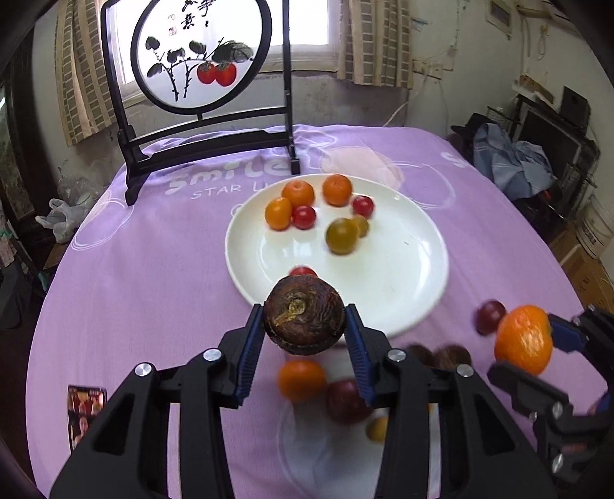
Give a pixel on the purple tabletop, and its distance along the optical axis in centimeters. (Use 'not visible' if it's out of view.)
column 146, row 276, 25.5 cm
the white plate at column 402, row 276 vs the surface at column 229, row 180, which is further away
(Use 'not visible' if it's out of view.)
The surface at column 229, row 180 is further away.
